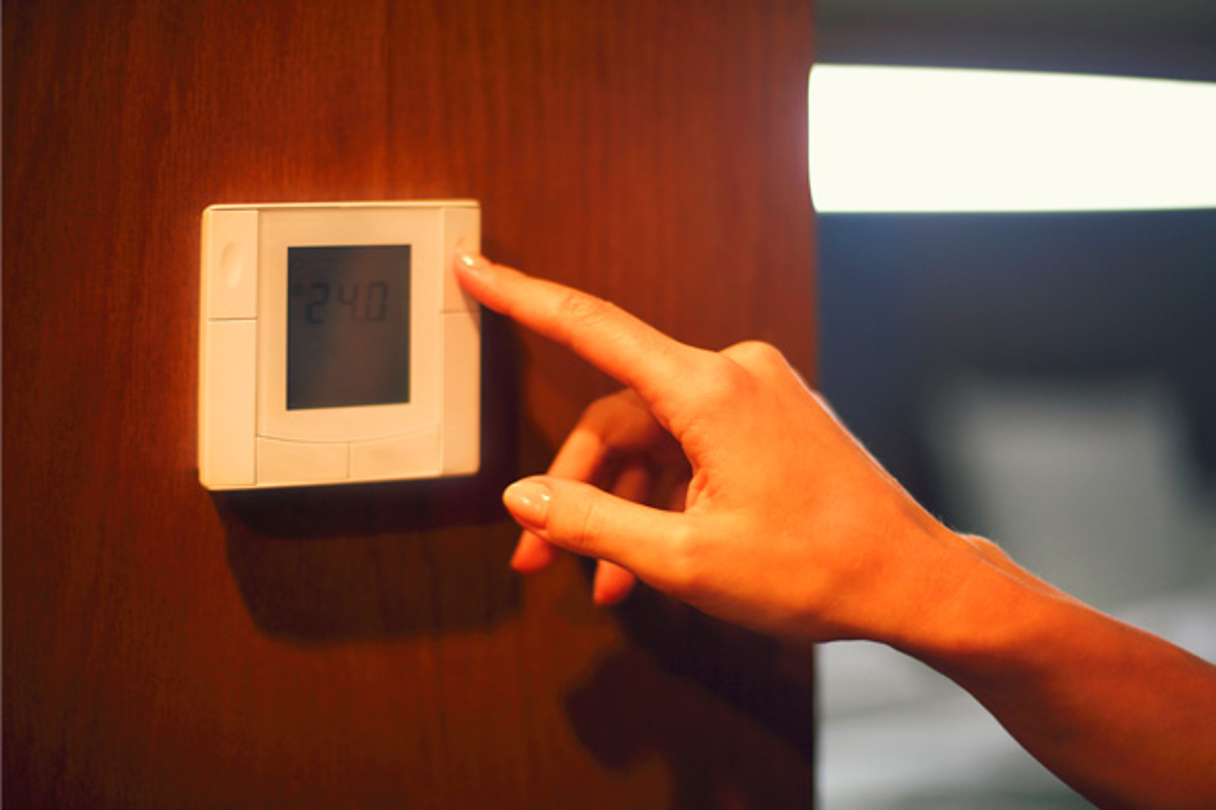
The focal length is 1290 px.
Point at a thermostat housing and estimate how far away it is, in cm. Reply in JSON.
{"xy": [337, 345], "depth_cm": 39.4}
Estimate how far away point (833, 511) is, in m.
0.39
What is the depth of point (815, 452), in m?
0.39
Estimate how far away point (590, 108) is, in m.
0.44
